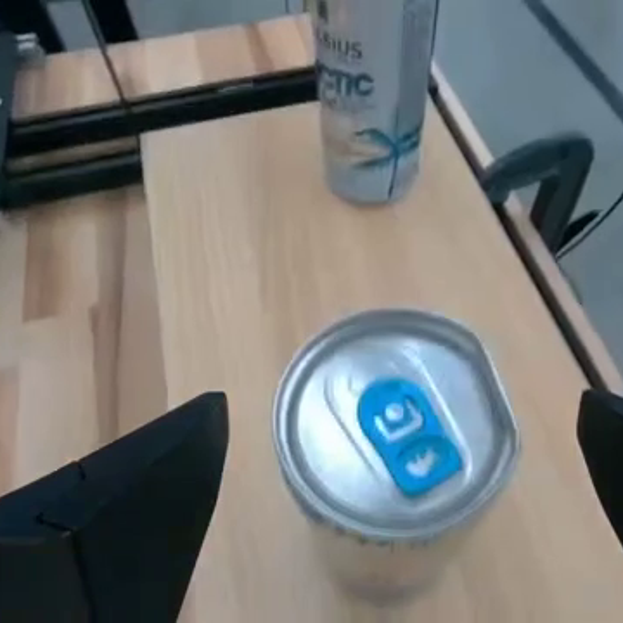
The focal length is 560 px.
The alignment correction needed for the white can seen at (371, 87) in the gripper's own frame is 6 millimeters left and 63 millimeters up.
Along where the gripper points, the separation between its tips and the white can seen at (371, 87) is 186 millimeters.
